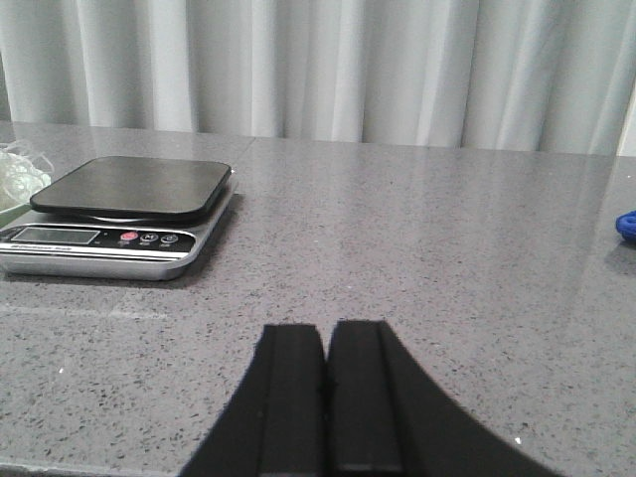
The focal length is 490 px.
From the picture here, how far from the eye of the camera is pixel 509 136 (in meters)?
0.775

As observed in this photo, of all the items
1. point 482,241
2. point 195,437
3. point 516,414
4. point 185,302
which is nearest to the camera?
point 195,437

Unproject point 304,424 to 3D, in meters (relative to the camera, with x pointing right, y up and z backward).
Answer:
(-0.002, -0.030, -0.075)

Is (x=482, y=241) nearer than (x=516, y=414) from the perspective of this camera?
No

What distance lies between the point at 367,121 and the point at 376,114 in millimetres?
18

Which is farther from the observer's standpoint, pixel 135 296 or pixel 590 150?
pixel 590 150

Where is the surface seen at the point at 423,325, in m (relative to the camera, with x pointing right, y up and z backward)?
(0.069, -0.063, -0.313)

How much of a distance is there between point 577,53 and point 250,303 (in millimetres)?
669

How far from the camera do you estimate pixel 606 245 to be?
0.448 meters

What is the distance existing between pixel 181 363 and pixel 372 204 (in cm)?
30.3

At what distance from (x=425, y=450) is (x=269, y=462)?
2.1 cm

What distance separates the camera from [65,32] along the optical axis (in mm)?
768

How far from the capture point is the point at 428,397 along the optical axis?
8.0 centimetres

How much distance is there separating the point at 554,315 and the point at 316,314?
0.528 ft

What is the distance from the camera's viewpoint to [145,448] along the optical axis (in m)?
0.214

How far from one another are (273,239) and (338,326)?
31.5 centimetres

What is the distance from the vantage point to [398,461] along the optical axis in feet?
0.233

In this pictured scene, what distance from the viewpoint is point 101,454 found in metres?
0.210

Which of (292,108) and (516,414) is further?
(292,108)

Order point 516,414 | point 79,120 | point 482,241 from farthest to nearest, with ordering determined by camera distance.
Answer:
point 79,120 > point 482,241 > point 516,414

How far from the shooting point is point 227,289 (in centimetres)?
33.9

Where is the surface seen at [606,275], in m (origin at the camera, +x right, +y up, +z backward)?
(0.232, -0.039, -0.392)

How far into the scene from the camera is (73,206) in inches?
14.73
